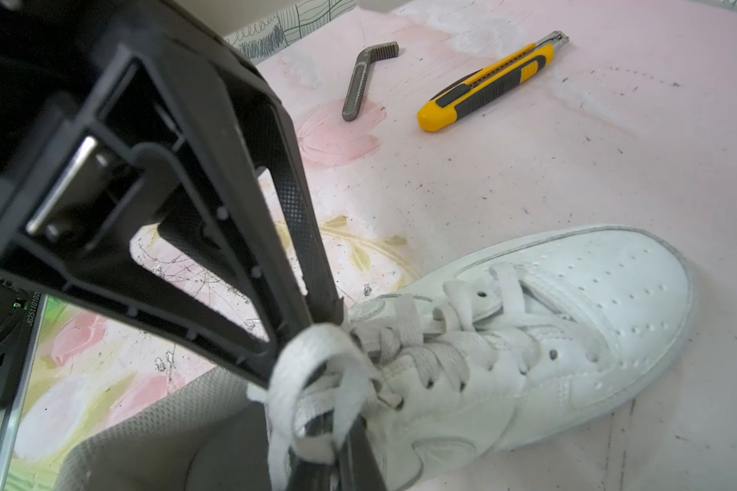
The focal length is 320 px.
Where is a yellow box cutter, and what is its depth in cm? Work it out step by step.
Pixel: (481, 86)
Endpoints: (419, 122), (567, 36)
Size in the image = sqrt((567 - 419)^2 + (122 - 36)^2) = 171 px
Physical size ≈ 15.9 cm
Depth = focal length * physical size / size in the image = 320 * 15.9 / 171 = 29.8 cm
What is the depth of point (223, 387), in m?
0.142
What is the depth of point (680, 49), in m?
0.269
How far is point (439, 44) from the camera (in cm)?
38.2
